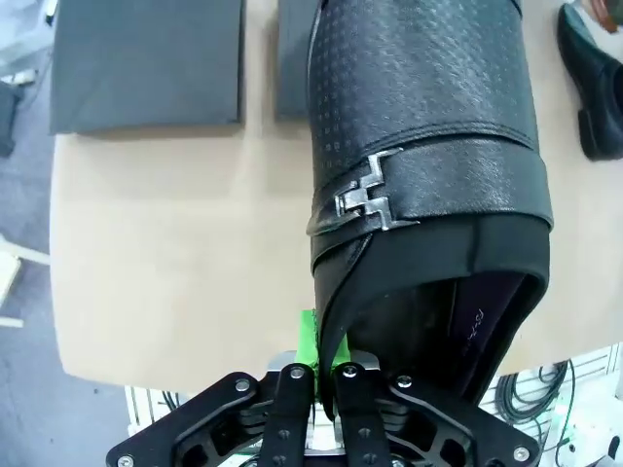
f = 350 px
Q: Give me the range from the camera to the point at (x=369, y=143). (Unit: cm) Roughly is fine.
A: 9 cm
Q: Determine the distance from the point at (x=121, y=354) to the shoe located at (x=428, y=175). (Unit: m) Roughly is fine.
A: 0.40 m
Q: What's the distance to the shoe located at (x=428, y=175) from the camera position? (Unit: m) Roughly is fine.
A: 0.09 m
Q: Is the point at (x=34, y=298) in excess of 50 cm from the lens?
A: Yes
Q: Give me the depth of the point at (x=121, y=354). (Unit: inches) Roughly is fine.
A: 14 in
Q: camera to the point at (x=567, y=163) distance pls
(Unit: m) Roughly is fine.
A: 0.40 m
